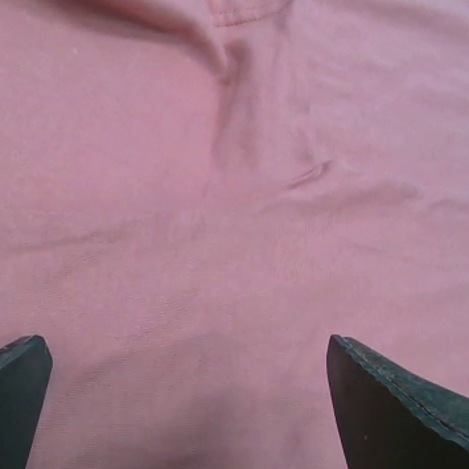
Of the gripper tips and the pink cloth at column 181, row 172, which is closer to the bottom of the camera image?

The gripper tips are closer to the bottom edge than the pink cloth at column 181, row 172.

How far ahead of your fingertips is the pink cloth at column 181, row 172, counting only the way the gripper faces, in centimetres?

Along where the gripper points, the separation between its tips and the pink cloth at column 181, row 172 is 8 centimetres.

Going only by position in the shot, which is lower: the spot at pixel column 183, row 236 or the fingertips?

In the shot, the fingertips appear lower than the spot at pixel column 183, row 236.

